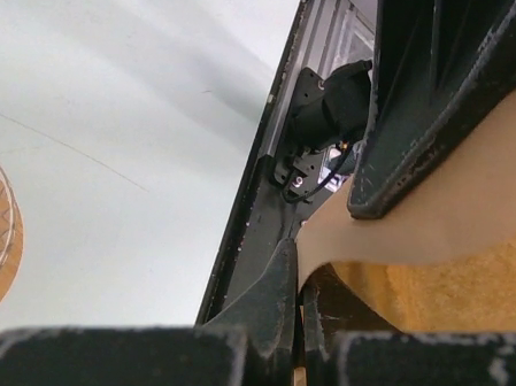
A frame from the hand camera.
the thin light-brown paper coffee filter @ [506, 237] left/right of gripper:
right
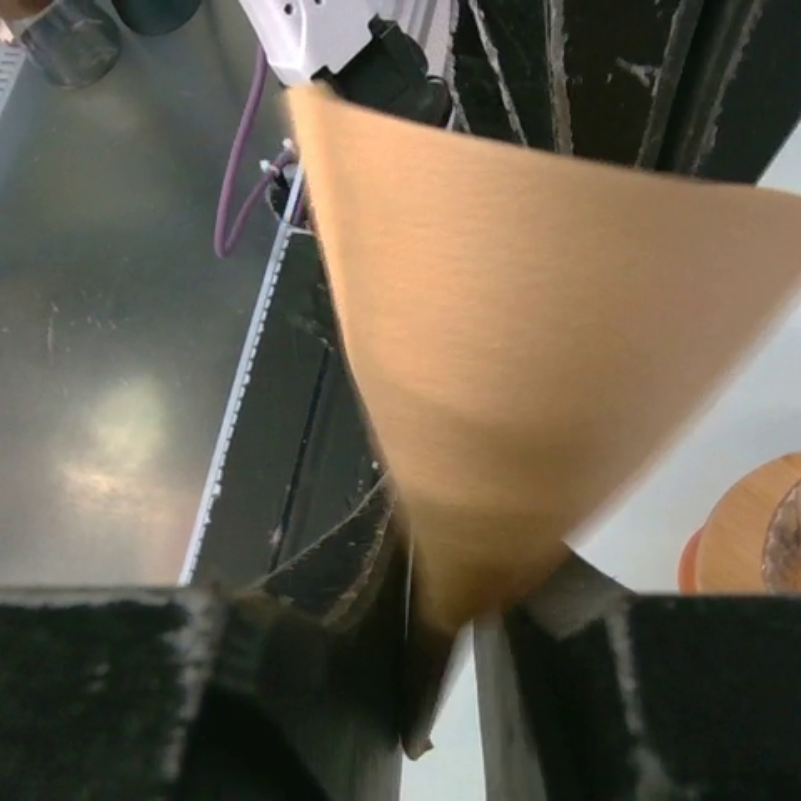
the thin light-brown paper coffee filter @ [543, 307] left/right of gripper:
right
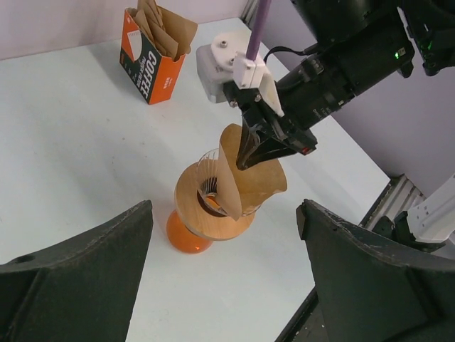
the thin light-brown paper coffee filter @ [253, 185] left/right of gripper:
right
